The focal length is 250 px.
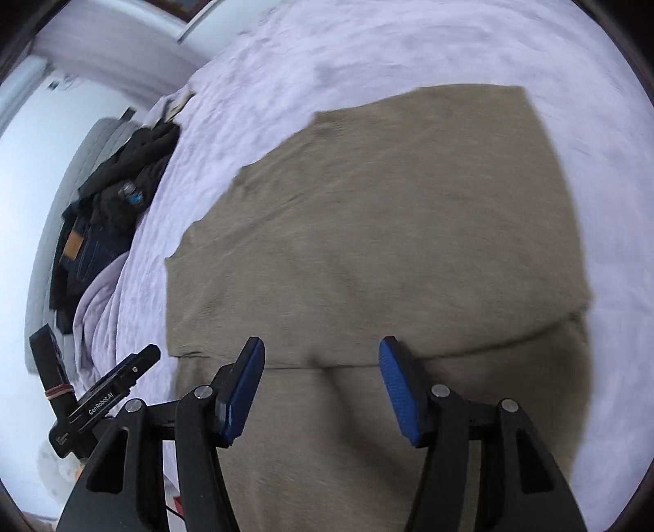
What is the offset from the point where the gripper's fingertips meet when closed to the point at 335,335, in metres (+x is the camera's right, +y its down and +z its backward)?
(0.008, 0.000, -0.026)

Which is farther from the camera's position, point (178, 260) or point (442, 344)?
point (178, 260)

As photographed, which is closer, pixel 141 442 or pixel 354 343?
pixel 141 442

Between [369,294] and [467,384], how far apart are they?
0.077 meters

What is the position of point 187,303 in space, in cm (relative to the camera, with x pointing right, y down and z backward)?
(-17.5, 3.3, -29.5)

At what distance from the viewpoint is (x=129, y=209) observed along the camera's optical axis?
1.861ft

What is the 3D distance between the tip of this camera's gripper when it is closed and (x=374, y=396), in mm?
43

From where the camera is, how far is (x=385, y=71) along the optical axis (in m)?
0.177

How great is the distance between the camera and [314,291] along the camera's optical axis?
6.86 inches

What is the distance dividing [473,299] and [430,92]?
0.162m

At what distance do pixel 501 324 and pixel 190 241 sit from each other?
1.197ft

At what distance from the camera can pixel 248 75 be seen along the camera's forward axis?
0.406 m

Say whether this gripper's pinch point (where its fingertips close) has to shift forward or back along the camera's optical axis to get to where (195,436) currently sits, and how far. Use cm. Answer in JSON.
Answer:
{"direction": "back", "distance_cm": 7.6}

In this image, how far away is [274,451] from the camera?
161 mm

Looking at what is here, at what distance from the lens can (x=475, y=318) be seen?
107mm

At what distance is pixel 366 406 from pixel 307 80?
0.352 m

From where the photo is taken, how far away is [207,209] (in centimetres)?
32.9

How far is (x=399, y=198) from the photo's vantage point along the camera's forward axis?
149mm

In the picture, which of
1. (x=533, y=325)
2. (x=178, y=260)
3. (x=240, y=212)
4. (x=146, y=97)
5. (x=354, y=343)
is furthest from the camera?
(x=146, y=97)

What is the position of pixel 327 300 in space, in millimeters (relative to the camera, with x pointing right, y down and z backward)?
(5, 15, -165)

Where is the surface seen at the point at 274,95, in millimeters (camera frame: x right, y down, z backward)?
(-66, -264, -291)

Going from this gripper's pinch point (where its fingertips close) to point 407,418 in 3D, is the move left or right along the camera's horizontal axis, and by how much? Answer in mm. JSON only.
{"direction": "right", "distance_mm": 28}

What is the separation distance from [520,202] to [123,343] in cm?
81.4

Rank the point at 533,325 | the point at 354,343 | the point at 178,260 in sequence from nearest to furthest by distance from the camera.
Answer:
the point at 533,325, the point at 354,343, the point at 178,260

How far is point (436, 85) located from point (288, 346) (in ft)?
0.791

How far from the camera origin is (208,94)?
1.880ft

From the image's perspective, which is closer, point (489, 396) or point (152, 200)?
point (489, 396)
